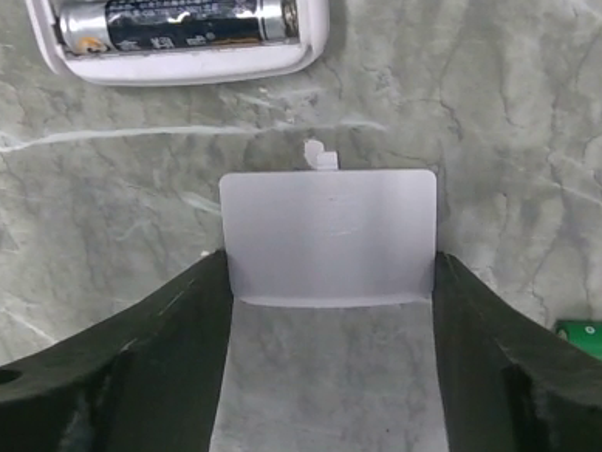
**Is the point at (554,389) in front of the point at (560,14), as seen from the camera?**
Yes

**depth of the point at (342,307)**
Roughly 157 mm.

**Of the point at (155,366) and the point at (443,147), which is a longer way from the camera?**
The more distant is the point at (443,147).

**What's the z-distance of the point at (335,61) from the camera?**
Depth: 126 mm.

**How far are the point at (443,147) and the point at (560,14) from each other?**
37 mm

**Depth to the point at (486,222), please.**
Around 141 mm.

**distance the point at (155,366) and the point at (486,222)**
84 mm

